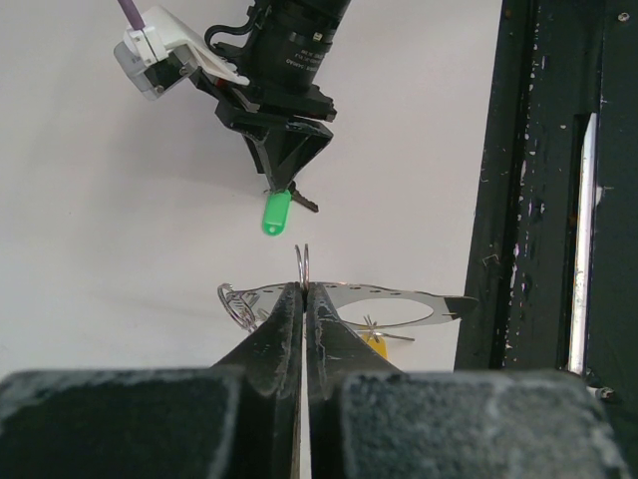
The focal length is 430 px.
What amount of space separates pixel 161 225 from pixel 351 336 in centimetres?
37.9

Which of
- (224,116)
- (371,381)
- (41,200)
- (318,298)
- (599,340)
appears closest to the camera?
(371,381)

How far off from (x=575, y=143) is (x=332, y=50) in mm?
260

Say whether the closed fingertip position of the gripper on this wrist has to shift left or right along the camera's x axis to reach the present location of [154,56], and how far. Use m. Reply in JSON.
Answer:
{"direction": "left", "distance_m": 0.095}

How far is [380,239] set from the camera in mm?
396

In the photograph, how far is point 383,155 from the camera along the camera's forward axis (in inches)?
16.60

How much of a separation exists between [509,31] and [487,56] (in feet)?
0.125

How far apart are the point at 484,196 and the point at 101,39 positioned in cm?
49.1

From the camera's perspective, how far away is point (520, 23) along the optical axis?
444mm

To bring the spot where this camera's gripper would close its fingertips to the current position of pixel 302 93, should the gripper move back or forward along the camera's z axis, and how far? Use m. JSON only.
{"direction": "forward", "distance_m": 0.175}

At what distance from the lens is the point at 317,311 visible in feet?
0.372

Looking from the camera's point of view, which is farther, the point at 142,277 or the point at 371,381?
the point at 142,277

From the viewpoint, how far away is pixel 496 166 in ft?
1.319

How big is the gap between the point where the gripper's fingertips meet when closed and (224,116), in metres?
0.194

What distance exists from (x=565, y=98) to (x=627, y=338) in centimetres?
22.1

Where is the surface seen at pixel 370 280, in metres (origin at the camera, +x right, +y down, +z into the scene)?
(0.046, 0.037, 0.386)

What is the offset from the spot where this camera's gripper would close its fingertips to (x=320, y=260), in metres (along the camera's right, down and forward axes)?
(0.006, 0.002, 0.249)

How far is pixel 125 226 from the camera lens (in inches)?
17.38

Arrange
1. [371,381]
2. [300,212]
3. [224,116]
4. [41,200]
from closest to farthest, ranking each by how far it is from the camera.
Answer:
[371,381]
[224,116]
[300,212]
[41,200]

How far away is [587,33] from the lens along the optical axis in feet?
1.379

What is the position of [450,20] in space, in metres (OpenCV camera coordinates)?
(0.139, -0.233, 0.457)

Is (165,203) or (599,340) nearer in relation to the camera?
(599,340)

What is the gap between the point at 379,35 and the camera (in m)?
0.465

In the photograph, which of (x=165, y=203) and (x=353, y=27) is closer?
(x=165, y=203)

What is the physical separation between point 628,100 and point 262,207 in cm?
35.2

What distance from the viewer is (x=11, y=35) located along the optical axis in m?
0.554

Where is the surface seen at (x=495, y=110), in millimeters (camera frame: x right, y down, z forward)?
(172, -126, 419)
